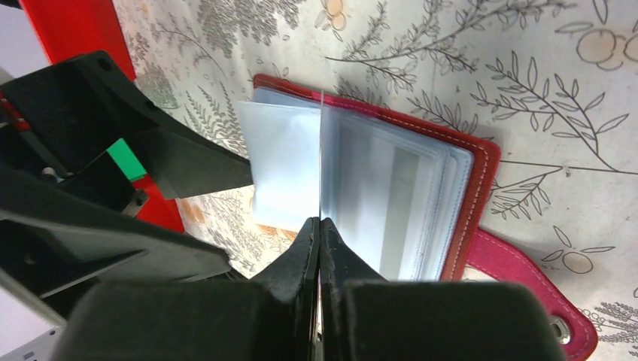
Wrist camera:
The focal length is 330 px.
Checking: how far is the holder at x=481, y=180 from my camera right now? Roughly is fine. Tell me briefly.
The holder at x=481, y=180 lies at roughly 5 in from the camera.
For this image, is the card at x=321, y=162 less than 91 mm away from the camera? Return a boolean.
false
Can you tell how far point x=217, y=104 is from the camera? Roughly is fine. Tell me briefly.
From the lens, point x=217, y=104 is about 11 in away.
